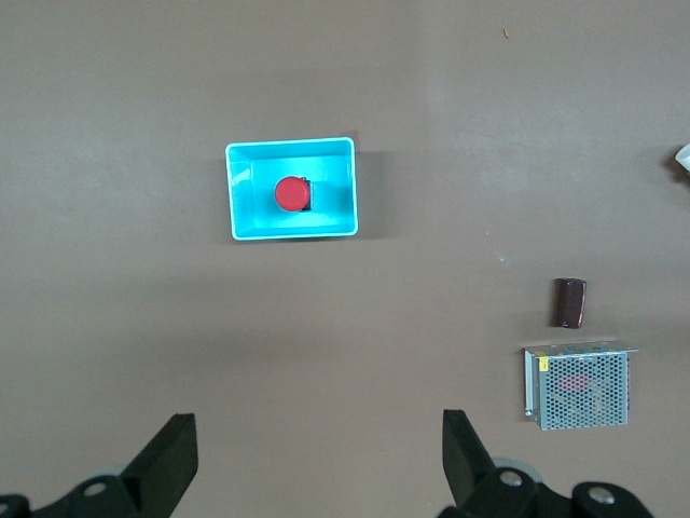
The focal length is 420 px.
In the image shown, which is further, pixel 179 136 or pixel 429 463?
pixel 429 463

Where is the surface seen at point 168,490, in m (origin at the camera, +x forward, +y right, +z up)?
(0.127, -0.055, -0.070)

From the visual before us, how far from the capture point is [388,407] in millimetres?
572

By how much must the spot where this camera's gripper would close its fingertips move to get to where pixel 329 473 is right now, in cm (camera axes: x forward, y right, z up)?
(42.4, -1.7, -23.4)

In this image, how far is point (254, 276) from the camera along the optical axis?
0.56 metres

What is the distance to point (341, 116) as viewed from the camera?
52.5 cm

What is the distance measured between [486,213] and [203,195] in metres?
0.37

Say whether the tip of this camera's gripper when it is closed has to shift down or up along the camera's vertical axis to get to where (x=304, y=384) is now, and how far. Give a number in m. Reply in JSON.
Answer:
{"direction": "down", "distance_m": 0.103}

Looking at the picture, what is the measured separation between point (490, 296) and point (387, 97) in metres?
0.29

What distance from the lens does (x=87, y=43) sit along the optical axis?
523mm

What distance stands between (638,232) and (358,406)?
43.1 centimetres

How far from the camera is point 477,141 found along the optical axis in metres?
0.52

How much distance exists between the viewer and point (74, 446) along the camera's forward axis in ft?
1.95

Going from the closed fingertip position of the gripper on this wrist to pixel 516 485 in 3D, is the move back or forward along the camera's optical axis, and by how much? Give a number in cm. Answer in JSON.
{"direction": "back", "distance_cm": 6.3}

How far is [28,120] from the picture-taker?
1.765ft

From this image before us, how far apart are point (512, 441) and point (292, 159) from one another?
0.48 metres

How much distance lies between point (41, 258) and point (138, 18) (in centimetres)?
33.9

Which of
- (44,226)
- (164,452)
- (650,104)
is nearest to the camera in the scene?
(164,452)

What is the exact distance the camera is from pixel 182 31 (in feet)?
1.70

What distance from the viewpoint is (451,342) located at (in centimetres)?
55.7

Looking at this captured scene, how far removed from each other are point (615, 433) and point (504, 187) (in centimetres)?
37.1

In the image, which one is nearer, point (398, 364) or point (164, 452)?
point (164, 452)

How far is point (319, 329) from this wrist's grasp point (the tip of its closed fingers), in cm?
39.9

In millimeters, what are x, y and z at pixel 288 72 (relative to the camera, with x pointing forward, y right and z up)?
(520, -75, 239)

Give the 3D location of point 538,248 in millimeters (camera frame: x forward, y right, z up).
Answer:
(538, 246, 19)

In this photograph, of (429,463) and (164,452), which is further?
(429,463)

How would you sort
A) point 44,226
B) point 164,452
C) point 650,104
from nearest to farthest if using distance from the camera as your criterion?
point 164,452
point 650,104
point 44,226
